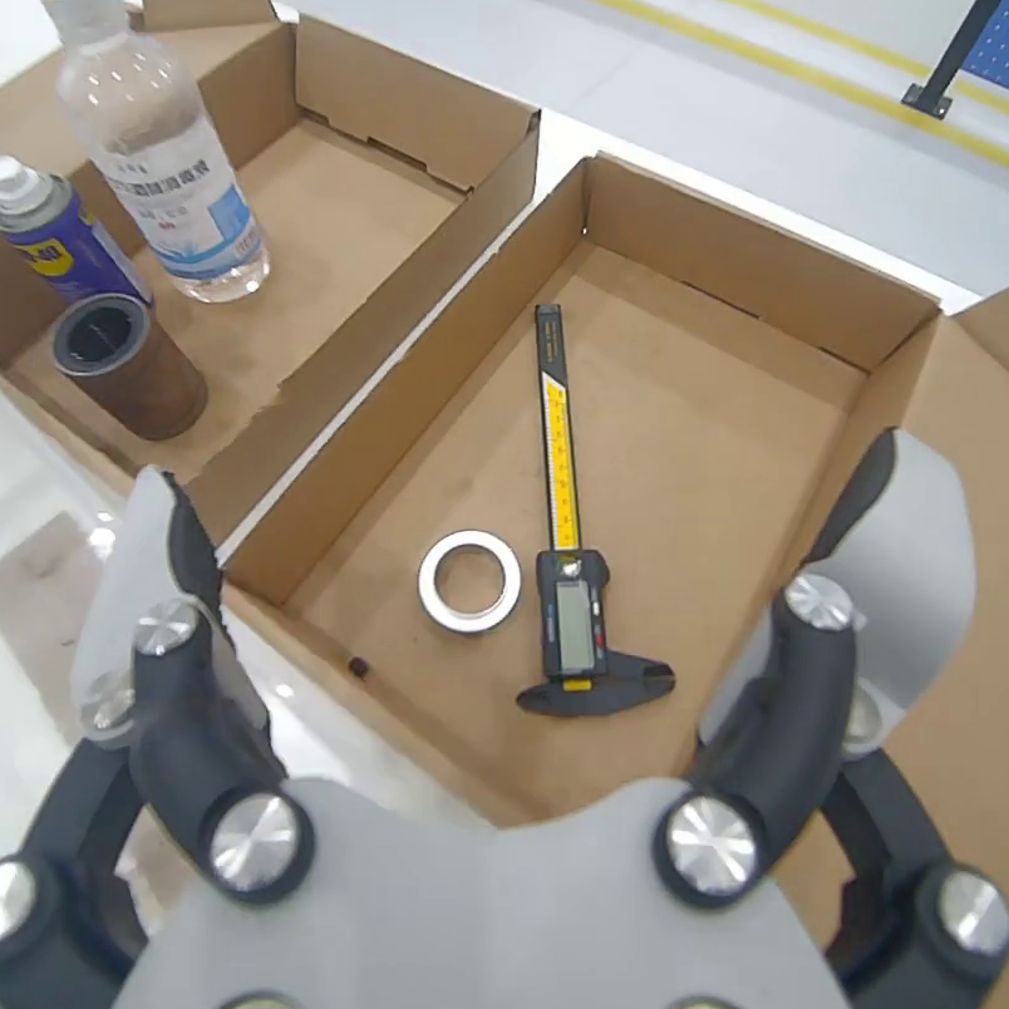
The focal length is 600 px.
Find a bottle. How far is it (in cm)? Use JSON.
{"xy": [131, 98], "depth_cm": 26.9}
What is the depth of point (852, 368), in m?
0.363
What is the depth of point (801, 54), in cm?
187.4
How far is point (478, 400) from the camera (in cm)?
35.5
